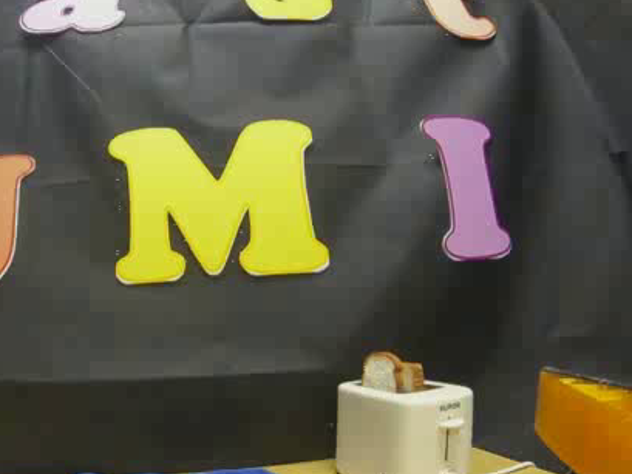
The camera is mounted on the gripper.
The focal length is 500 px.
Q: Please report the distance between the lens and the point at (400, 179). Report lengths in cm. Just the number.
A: 85.6
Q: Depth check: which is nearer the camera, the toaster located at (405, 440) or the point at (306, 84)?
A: toaster located at (405, 440)
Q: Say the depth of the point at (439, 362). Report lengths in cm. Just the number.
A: 80.0
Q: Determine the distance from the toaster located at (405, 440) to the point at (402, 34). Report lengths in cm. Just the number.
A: 87.7
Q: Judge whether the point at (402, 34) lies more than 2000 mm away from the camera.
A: No.
